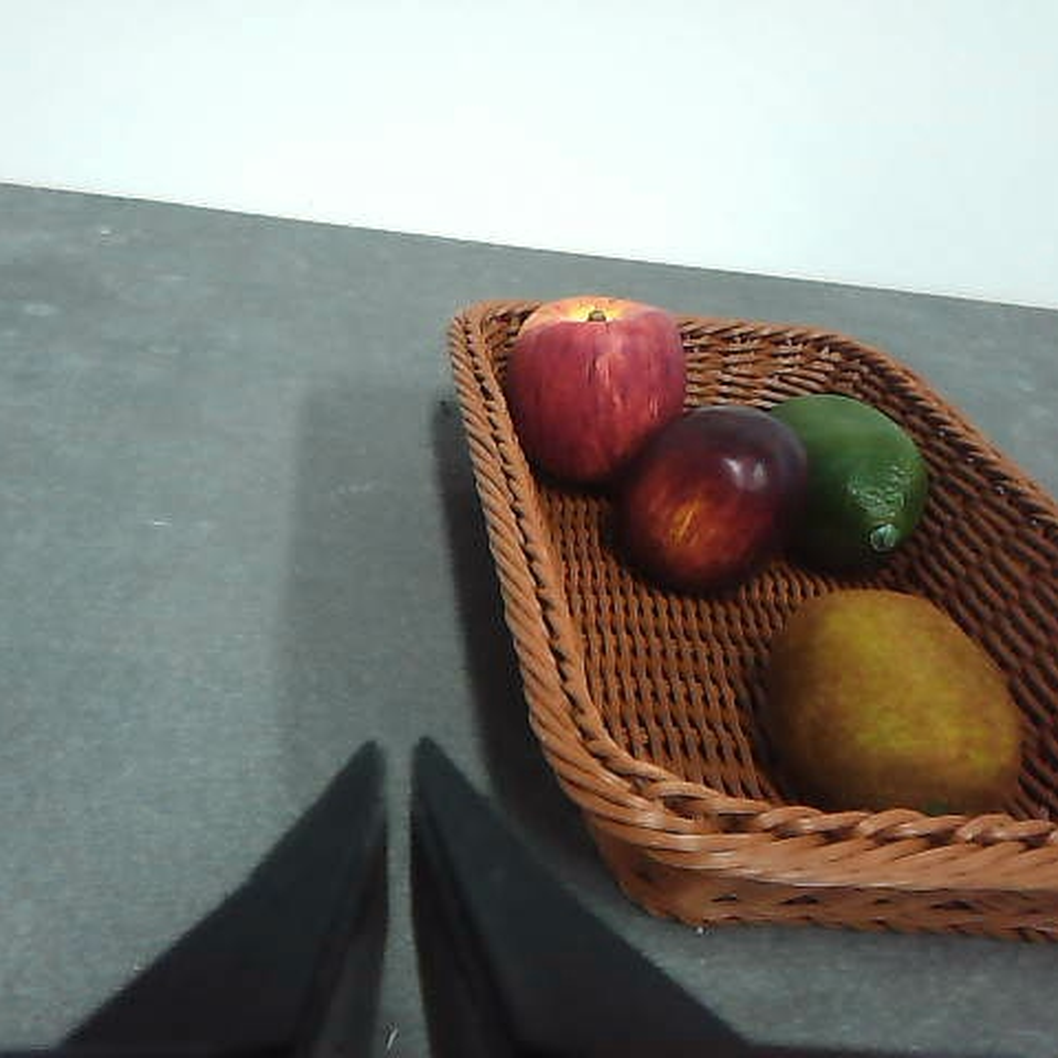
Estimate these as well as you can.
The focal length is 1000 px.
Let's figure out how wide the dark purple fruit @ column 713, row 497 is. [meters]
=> 0.068 meters
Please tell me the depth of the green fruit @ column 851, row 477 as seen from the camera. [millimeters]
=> 351 millimeters
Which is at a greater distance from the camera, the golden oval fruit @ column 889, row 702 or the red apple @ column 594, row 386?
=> the red apple
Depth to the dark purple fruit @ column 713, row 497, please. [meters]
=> 0.325 meters
